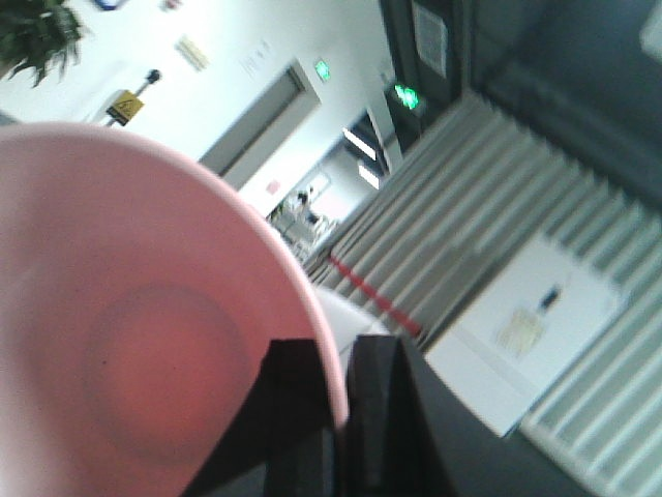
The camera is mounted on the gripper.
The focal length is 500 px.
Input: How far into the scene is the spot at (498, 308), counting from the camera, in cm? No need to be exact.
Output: 232
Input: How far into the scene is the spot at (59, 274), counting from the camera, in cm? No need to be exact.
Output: 15
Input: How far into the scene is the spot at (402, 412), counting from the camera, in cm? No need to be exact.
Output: 9
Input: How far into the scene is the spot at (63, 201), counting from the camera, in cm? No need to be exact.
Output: 13
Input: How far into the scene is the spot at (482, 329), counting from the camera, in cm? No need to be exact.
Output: 232
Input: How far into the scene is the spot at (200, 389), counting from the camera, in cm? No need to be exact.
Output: 16
